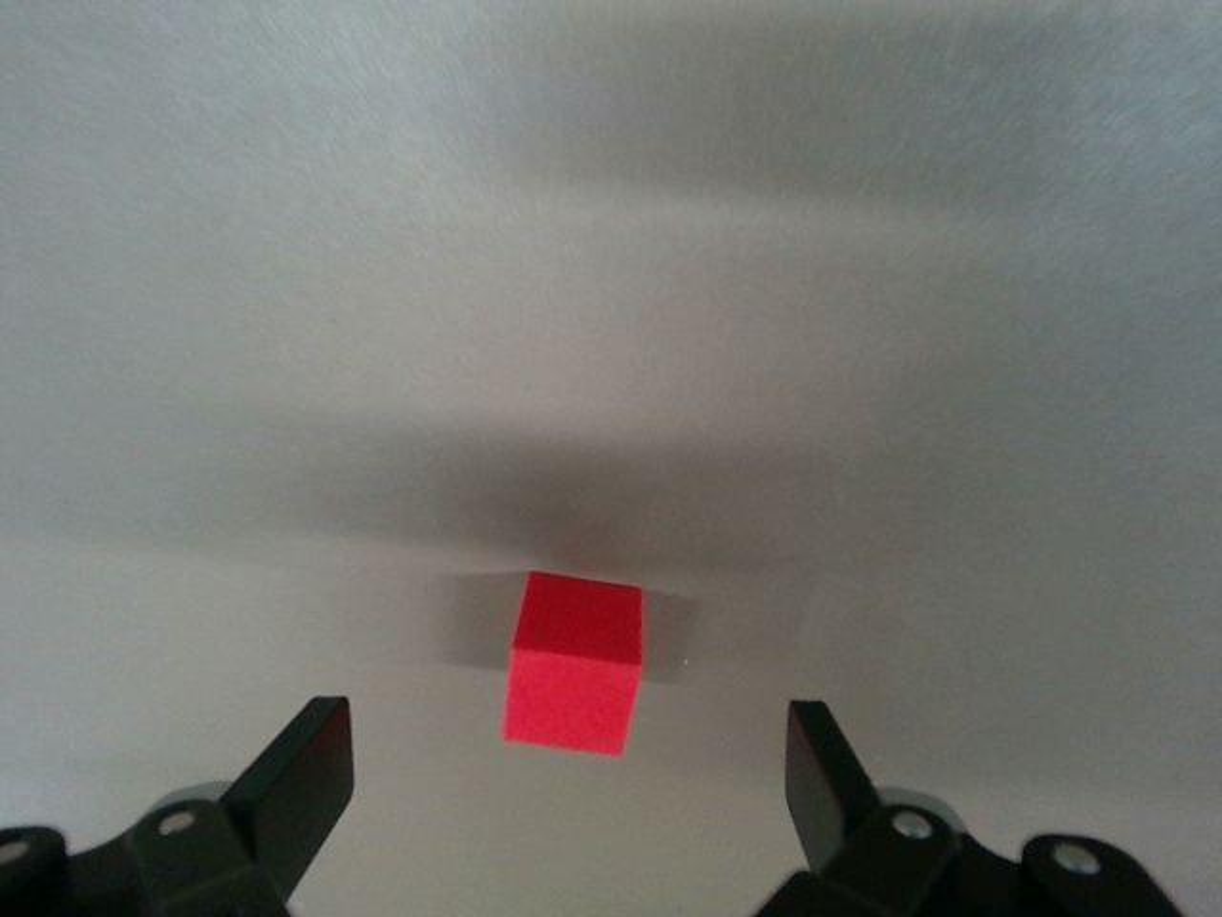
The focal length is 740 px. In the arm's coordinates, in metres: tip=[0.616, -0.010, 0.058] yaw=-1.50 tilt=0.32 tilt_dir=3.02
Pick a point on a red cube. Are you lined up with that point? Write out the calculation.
Red cube: at (575, 663)
Going straight down, the gripper lands at: (585, 652)
Error right in the picture: about -0.003 m
Error up in the picture: about -0.001 m
Picture right, in the arm's axes = (cos(yaw), sin(yaw)) = (cos(-1.50), sin(-1.50)) = (0.071, -0.997)
Picture up, in the arm's axes = (-sin(yaw), cos(yaw)) = (0.997, 0.071)
Move = error right * picture right + error up * picture up = -0.003 * (0.071, -0.997) + (-0.001) * (0.997, 0.071) = (-0.001, 0.003) m
Goal = tip + move = (0.616, -0.010) + (-0.001, 0.003) = (0.615, -0.007) m
Length of the move = sqrt((-0.001)^2 + 0.003^2) = 0.003 m
Lined up (within 0.02 m)? 0.003 < 0.02, so yes
